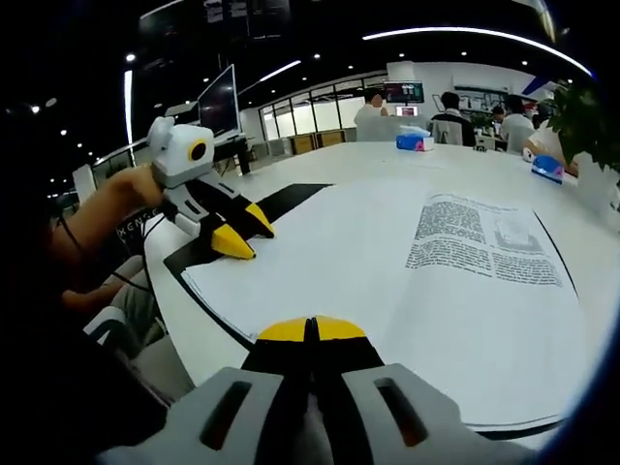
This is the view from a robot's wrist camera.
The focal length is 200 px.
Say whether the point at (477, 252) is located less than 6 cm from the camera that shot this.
no
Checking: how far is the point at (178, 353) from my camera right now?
The depth is 11.0 cm.
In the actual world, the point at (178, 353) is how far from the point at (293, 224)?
The distance is about 20.2 cm.
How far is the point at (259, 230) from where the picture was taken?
24.6 cm, roughly.
